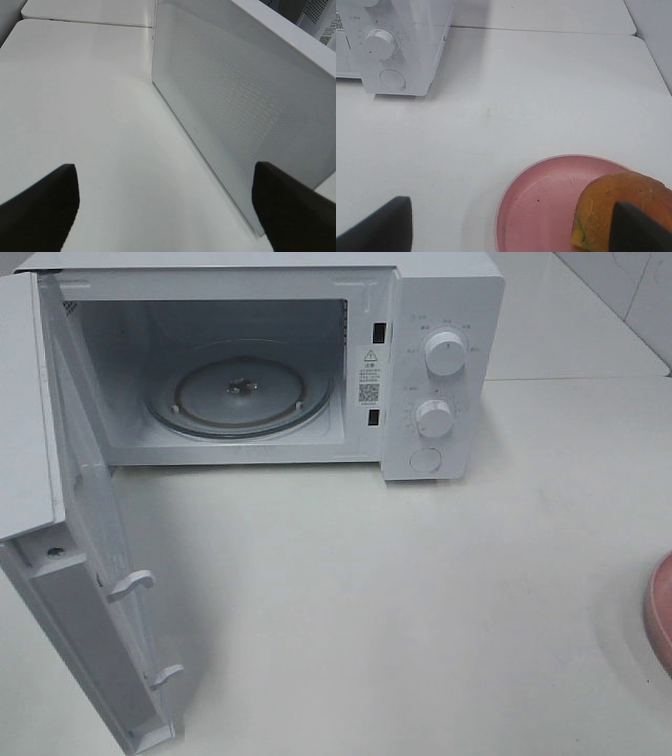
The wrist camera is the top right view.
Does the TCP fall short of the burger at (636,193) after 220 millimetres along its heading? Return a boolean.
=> False
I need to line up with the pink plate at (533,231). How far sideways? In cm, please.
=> Right by 2.3 centimetres.
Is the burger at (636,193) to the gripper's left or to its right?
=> Right.
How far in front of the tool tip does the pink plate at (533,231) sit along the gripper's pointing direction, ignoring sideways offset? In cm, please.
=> 20.5 centimetres.
